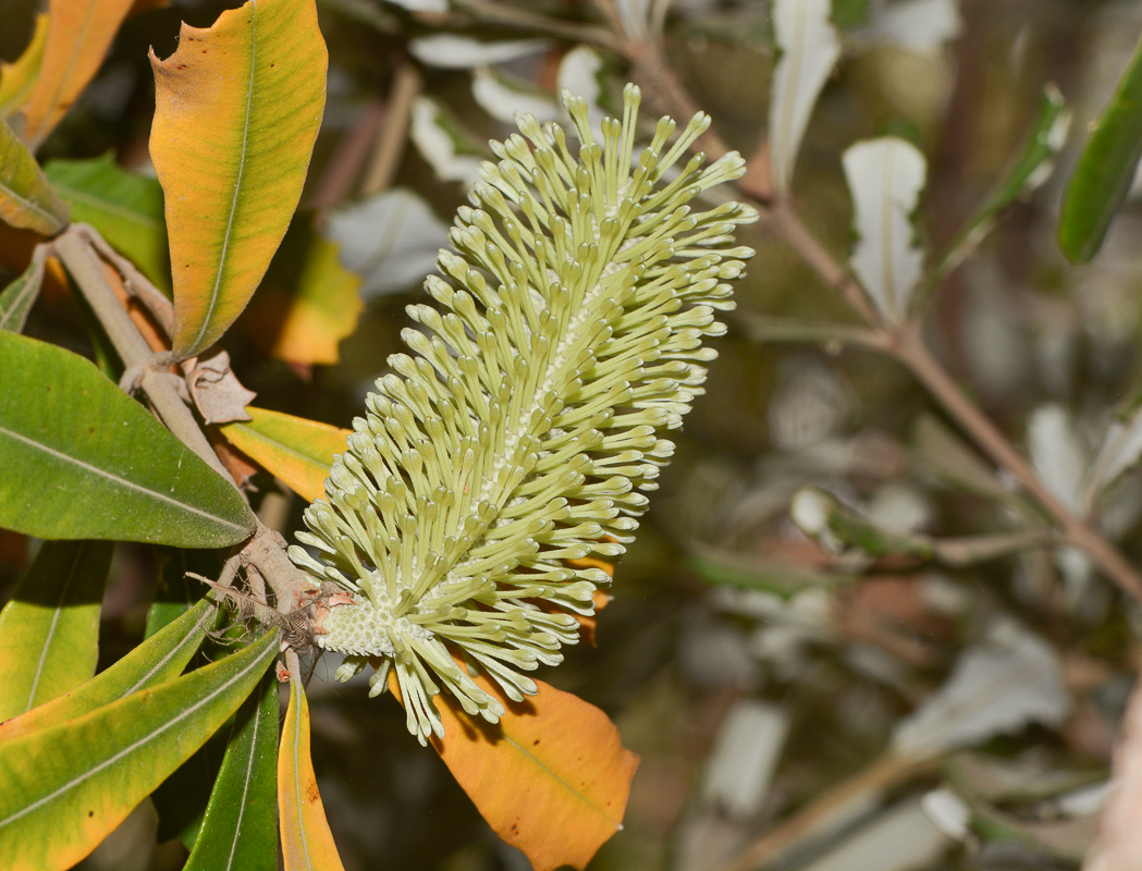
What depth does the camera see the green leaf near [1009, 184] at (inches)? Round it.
11 in

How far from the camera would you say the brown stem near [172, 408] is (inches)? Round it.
8 in

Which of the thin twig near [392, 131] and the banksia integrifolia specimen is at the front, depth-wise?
the banksia integrifolia specimen

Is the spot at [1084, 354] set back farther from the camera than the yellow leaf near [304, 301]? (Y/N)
Y

